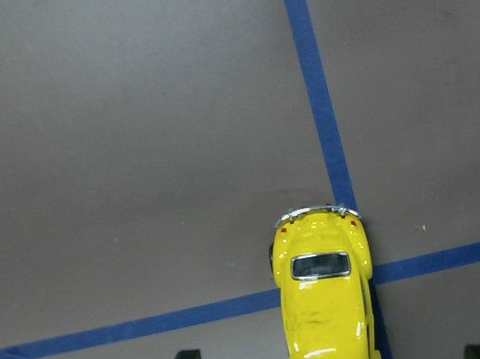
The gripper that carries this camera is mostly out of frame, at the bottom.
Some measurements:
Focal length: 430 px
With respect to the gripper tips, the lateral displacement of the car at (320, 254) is 0.1 in left.
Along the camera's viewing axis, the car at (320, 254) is 7.7 in out.
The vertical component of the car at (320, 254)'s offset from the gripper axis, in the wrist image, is 1.2 in up.
